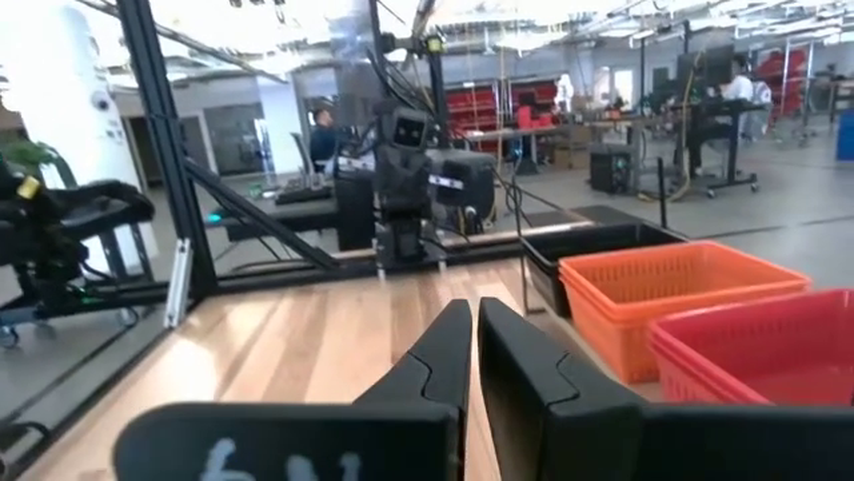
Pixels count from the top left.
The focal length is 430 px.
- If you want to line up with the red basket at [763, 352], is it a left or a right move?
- It's right for the red basket at [763, 352].
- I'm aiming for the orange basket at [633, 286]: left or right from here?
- The orange basket at [633, 286]? right.
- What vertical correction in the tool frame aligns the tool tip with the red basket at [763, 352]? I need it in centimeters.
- That's 12.8 centimetres down, gripper frame.
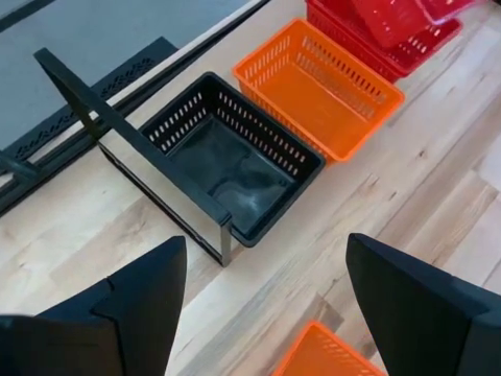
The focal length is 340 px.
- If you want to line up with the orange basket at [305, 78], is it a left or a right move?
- It's right for the orange basket at [305, 78].
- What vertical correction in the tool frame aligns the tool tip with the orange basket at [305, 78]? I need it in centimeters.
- That's 4.4 centimetres up, gripper frame.
